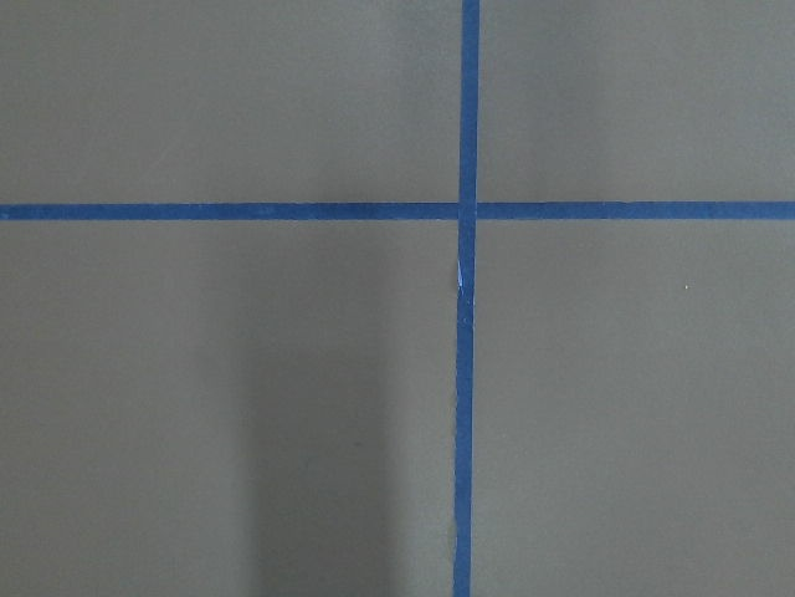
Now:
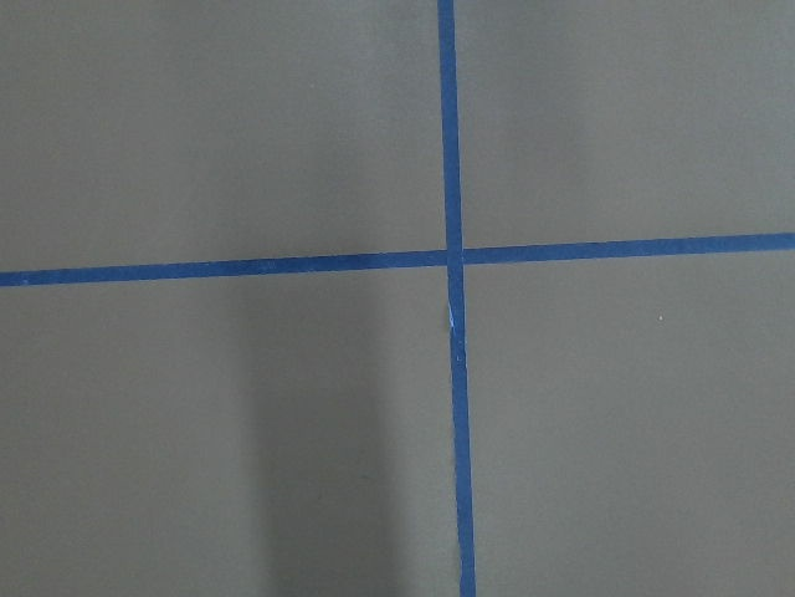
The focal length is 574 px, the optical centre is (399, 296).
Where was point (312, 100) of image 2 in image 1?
[322, 34]
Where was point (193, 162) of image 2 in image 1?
[191, 95]
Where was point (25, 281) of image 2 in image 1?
[4, 215]
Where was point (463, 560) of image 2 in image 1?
[459, 538]
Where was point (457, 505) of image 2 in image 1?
[456, 479]
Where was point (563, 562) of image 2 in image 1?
[566, 546]
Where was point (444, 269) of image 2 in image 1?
[454, 223]
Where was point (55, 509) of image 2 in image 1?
[23, 462]
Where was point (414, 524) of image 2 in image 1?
[408, 497]
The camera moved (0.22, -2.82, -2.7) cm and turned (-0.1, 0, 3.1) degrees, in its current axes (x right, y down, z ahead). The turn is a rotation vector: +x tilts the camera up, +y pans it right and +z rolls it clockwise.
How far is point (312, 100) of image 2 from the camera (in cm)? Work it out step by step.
Match in image 1: (322, 34)
Lens distortion: small
Without the rotation = (322, 34) rotated by (0.1, 0, -3.1) degrees = (308, 37)
Shift in y = 37 - 100 = -63 px
Pixels from centre = 37 - 296 = -259 px
Depth = (focal length * move down - pixels from centre * move ahead) / shift = (574 * (-2.82) - (-259) * (-2.7)) / (-63) = (-1618.68 - 699.3) / (-63) = -2317.98 / (-63) = 36.8 cm
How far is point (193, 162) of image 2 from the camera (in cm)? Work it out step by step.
Match in image 1: (191, 95)
Lens distortion: small
Without the rotation = (191, 95) rotated by (0.1, 0, -3.1) degrees = (180, 105)
Shift in y = 105 - 162 = -57 px
Pixels from centre = 105 - 296 = -191 px
Depth = (focal length * move down - pixels from centre * move ahead) / shift = (574 * (-2.82) - (-191) * (-2.7)) / (-57) = (-1618.68 - 515.7) / (-57) = -2134.38 / (-57) = 37.4 cm
